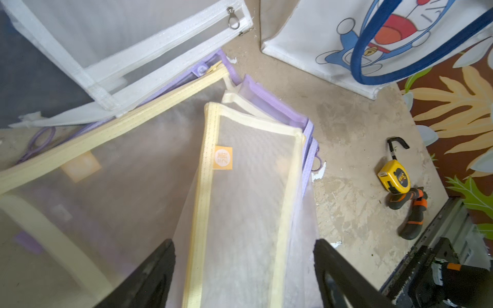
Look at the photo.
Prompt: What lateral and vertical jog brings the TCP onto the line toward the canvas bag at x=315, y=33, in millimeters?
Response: In the plane at right angles to the fingers, the tool must move to align with the canvas bag at x=315, y=33 by 107 mm right and 120 mm up.

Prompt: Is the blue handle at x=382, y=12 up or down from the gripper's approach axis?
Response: In the gripper frame, the vertical direction toward the blue handle at x=382, y=12 is up.

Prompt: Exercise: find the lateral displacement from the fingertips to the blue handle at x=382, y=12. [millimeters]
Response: The side-to-side move that centers the gripper on the blue handle at x=382, y=12 is 157 mm right.

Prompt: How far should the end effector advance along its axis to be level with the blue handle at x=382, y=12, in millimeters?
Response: To be level with the blue handle at x=382, y=12, the gripper must still advance 181 mm.

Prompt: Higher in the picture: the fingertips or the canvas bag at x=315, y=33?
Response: The canvas bag at x=315, y=33 is higher in the picture.

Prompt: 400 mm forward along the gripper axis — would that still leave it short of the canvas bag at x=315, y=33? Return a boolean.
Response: False

